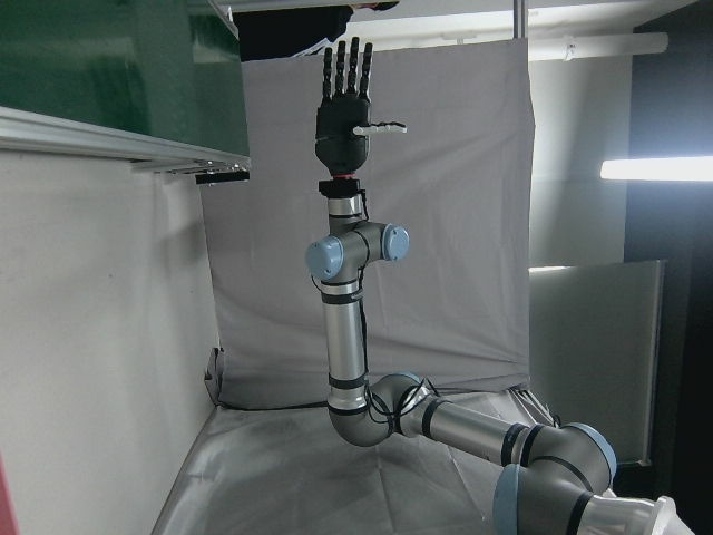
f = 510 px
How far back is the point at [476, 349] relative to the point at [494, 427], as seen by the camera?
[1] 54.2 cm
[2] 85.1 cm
1
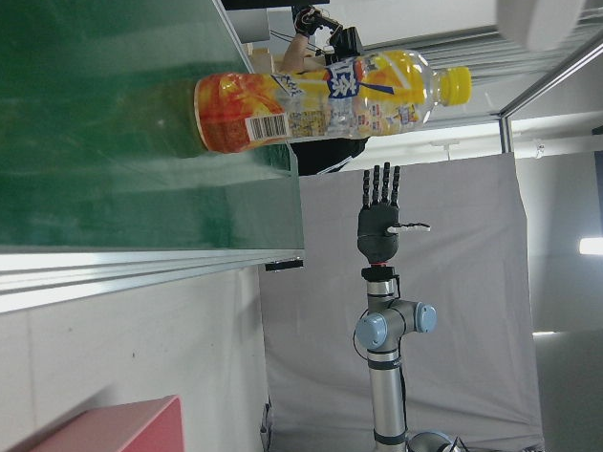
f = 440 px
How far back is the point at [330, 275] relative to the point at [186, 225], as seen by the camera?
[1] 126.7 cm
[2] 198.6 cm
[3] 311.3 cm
1
